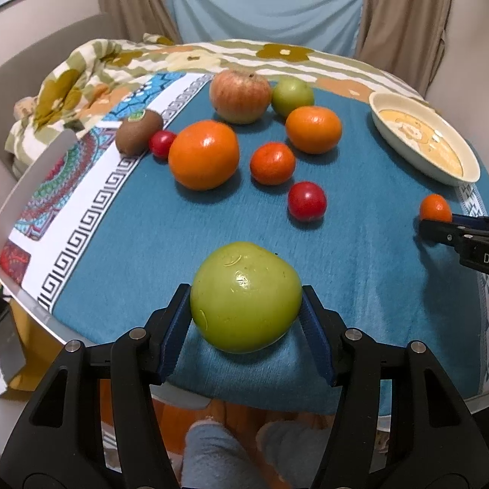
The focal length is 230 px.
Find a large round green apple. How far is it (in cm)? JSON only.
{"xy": [245, 297], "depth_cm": 9.1}
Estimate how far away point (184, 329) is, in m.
0.094
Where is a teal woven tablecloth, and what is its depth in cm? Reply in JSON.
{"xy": [158, 226], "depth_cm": 18.1}
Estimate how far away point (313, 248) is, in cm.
17.1
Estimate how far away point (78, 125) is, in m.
0.615
